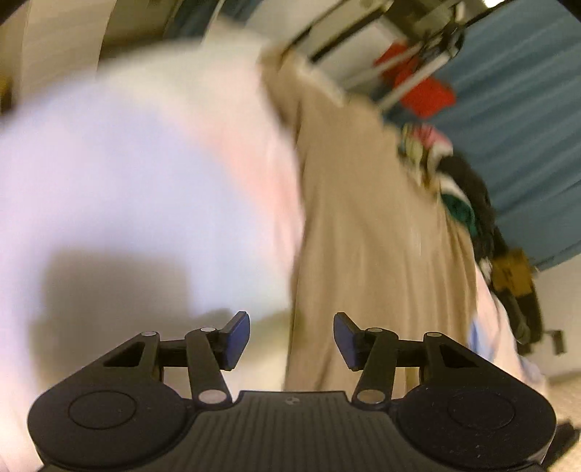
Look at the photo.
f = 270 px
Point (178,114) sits 8.7 inches from the camera.
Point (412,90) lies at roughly 35.7 inches from the camera.
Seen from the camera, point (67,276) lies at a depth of 5.1 inches.
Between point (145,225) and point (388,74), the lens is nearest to point (145,225).
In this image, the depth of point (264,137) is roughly 11.2 inches.
